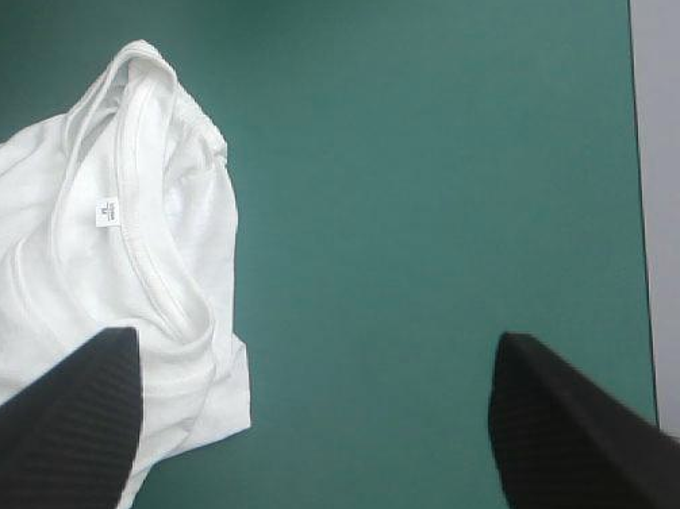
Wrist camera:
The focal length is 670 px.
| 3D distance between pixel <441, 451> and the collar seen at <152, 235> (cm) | 21.0 |
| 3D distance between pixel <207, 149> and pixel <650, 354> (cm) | 32.4 |
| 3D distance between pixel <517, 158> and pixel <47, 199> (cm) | 31.2 |
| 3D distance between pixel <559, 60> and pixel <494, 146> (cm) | 10.0 |
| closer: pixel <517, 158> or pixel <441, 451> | pixel <441, 451> |
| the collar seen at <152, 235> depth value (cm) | 37.2 |
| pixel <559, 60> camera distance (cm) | 51.2 |
